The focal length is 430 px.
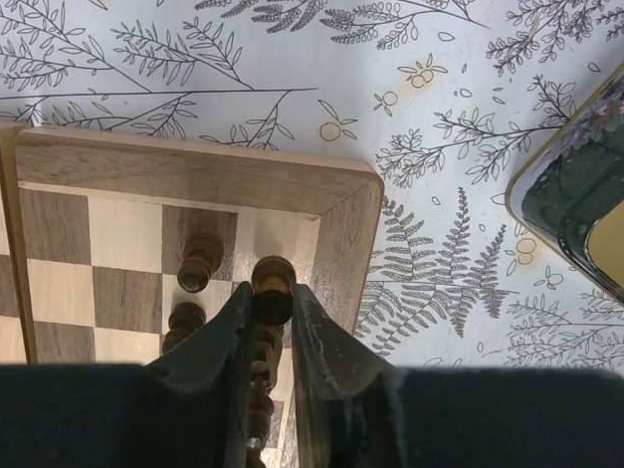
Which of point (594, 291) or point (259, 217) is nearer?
point (259, 217)

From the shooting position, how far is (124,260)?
0.17 metres

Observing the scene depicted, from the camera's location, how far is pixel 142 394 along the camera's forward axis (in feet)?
0.11

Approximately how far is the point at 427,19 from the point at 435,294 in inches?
4.78

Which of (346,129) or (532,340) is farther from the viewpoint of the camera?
(532,340)

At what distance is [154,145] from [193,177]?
19mm

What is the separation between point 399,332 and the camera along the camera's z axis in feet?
0.73

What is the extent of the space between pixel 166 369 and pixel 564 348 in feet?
0.73

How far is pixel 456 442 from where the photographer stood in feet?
0.10

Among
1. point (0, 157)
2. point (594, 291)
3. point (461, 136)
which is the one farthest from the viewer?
point (594, 291)

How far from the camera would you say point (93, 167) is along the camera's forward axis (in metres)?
0.16

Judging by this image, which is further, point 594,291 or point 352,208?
point 594,291

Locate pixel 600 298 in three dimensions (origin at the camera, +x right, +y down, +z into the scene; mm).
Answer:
(139, 31, 219)

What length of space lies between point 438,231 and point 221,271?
0.10 meters

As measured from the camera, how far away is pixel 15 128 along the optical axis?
16.2 centimetres

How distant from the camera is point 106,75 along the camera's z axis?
17.2 cm

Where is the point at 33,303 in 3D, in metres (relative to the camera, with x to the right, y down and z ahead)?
(-0.123, 0.030, 0.179)

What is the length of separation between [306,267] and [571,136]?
117mm

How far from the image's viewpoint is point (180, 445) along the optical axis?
0.05 m

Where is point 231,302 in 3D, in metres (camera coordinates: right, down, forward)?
(-0.023, 0.019, 0.119)

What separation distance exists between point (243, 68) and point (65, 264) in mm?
110

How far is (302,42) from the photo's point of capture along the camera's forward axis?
0.563 ft

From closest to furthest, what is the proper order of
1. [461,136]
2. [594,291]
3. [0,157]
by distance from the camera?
[0,157], [461,136], [594,291]
